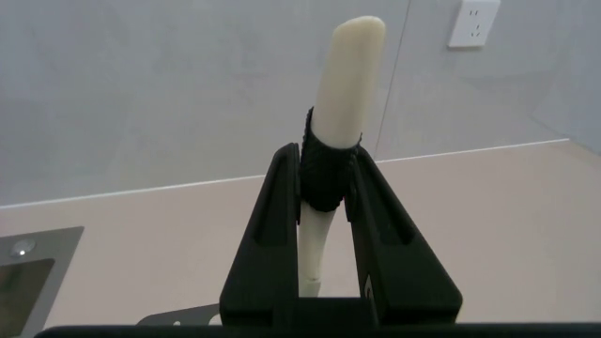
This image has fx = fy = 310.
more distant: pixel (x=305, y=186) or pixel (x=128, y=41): Pixel (x=128, y=41)
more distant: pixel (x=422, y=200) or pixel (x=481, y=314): Pixel (x=422, y=200)
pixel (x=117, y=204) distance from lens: 59.6 cm
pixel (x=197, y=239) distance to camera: 53.4 cm
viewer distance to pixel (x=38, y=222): 54.7 cm
